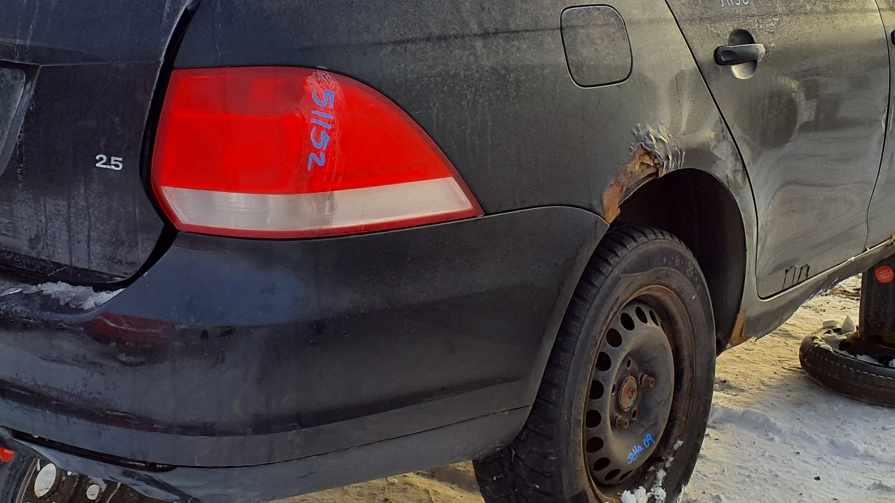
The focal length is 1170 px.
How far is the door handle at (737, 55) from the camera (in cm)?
230.8
